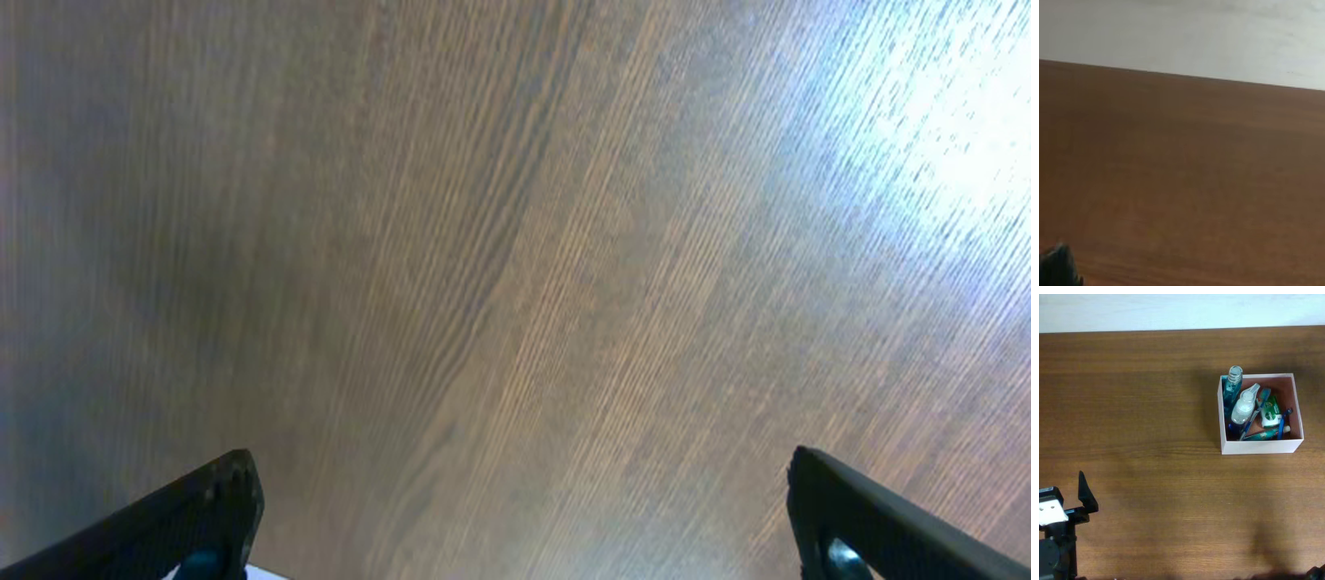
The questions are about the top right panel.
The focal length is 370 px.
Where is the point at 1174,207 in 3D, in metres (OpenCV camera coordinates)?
(-0.006, 0.062, 0.367)

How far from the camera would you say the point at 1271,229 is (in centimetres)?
32.9

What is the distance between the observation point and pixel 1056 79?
0.664 metres

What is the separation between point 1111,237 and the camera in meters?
0.341

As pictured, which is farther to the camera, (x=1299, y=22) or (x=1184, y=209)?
(x=1299, y=22)

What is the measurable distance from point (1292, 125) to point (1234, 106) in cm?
9.9

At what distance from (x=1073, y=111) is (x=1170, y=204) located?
25.4 centimetres

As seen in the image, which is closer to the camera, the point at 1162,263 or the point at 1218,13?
the point at 1162,263

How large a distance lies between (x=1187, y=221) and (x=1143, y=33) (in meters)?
0.402

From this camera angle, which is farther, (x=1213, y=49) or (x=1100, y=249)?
(x=1213, y=49)

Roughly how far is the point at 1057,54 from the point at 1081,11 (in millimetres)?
105

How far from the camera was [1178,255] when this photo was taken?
315 mm

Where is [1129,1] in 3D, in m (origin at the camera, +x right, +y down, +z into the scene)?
(-0.083, -0.232, 0.628)

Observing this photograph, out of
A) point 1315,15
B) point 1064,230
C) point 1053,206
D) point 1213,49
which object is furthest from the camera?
point 1213,49

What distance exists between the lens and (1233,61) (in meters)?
0.616

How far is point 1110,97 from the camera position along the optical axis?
1.947 ft

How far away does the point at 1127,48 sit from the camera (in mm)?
674

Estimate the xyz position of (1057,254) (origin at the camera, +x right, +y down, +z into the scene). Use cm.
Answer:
(-2.8, 2.6, 9.5)

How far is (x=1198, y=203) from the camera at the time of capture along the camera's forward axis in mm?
369

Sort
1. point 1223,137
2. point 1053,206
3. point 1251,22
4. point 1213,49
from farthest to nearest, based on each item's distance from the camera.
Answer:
point 1213,49 → point 1251,22 → point 1223,137 → point 1053,206

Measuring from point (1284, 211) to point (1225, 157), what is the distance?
0.359 ft

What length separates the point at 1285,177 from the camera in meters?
0.393

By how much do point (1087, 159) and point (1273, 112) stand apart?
25.6 centimetres
